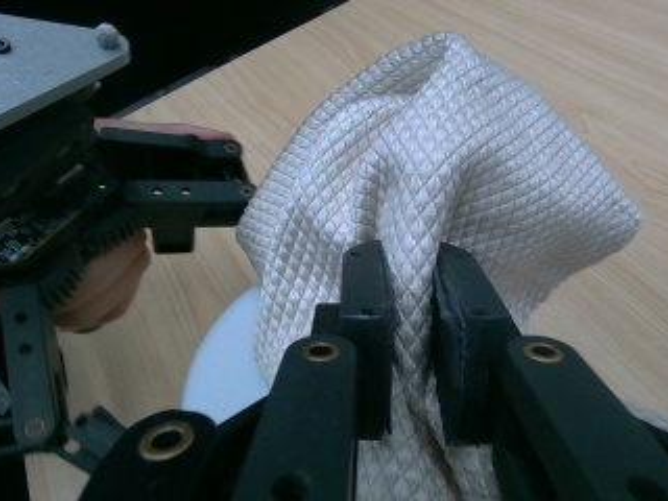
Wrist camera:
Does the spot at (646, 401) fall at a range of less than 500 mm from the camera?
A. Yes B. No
A.
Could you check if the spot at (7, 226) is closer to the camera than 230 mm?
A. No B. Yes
B.
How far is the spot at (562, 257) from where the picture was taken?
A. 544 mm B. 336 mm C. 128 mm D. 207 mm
C.
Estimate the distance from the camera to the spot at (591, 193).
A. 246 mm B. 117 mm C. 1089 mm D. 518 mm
B.
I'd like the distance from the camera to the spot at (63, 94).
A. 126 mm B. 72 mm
A.
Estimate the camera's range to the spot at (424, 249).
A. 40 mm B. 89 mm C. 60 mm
B.
